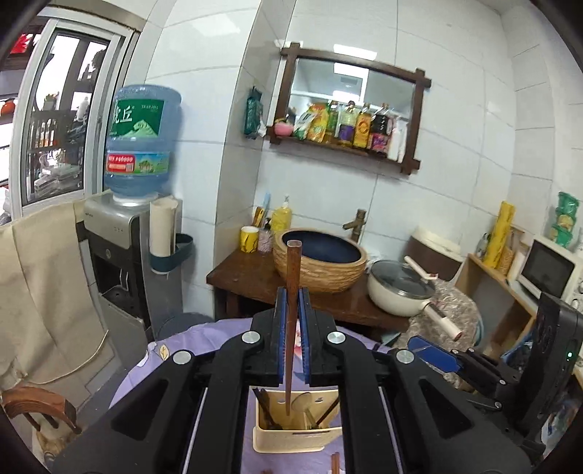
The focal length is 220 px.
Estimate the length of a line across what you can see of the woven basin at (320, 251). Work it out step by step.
Physical size ≈ 34.1 cm
Opposite edges: (273, 248), (360, 275)
Apparent size = √((360 − 273)² + (275 − 248)²) = 91 px
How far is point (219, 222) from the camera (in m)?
0.83
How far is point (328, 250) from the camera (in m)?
1.03
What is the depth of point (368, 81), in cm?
87.3
